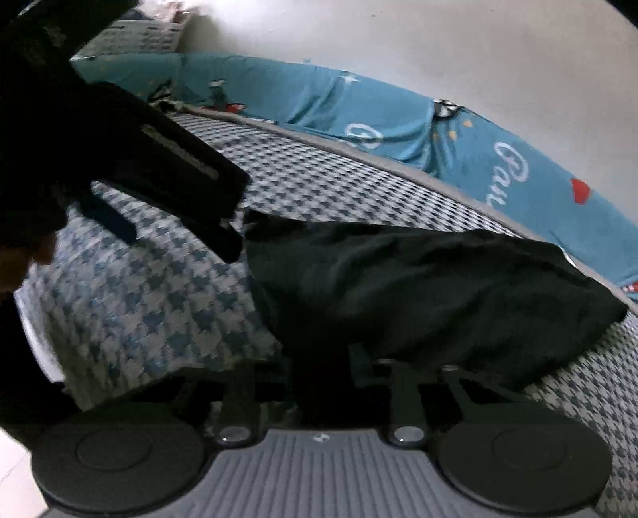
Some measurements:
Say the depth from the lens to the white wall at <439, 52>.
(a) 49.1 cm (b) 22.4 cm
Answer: (a) 49.1 cm
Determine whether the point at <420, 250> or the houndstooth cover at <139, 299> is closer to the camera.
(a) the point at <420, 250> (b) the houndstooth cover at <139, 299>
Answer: (b) the houndstooth cover at <139, 299>
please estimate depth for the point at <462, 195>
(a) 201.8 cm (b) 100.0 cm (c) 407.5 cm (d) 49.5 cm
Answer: (d) 49.5 cm
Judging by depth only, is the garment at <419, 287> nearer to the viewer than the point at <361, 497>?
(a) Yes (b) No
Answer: (b) No
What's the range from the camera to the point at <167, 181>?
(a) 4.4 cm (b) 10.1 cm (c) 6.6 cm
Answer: (b) 10.1 cm
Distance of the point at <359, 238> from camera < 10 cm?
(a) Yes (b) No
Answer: (b) No
